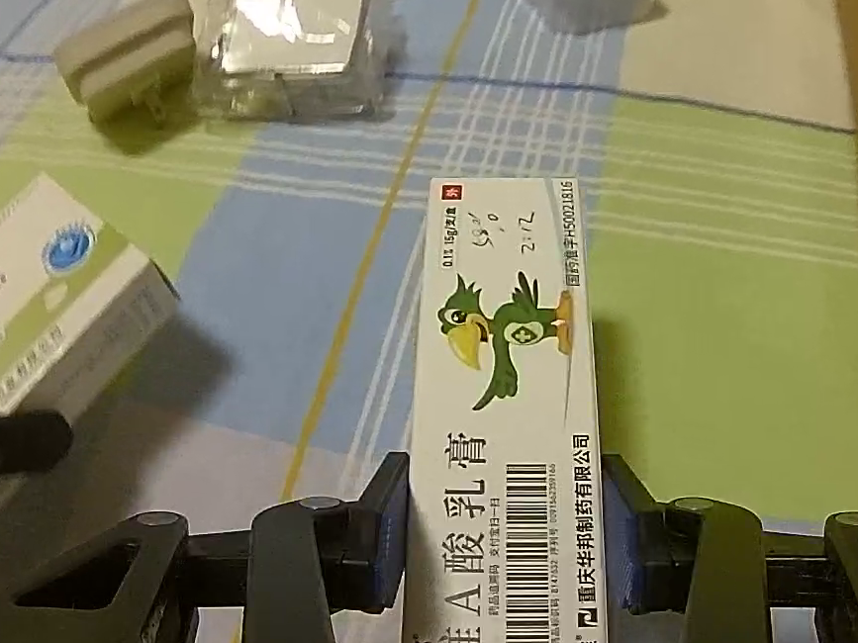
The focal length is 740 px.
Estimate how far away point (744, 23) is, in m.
0.33
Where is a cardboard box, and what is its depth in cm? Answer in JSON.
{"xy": [505, 590], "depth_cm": 11.9}
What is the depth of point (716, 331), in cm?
23.5
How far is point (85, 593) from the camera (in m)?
0.07
